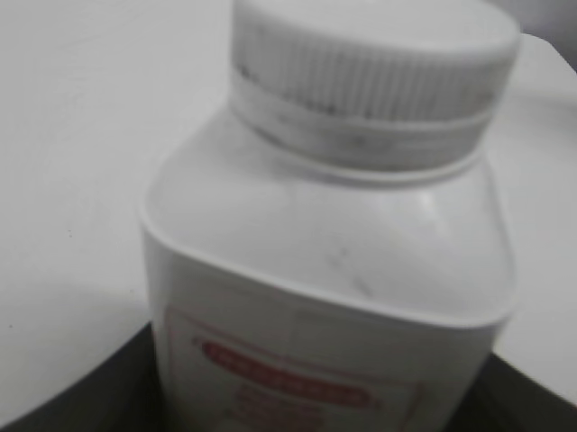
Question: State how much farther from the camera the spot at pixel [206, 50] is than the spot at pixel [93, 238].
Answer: 19.1 centimeters.

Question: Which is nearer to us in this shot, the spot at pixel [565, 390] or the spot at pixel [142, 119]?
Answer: The spot at pixel [565, 390].

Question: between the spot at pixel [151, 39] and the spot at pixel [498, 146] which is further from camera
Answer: The spot at pixel [151, 39].

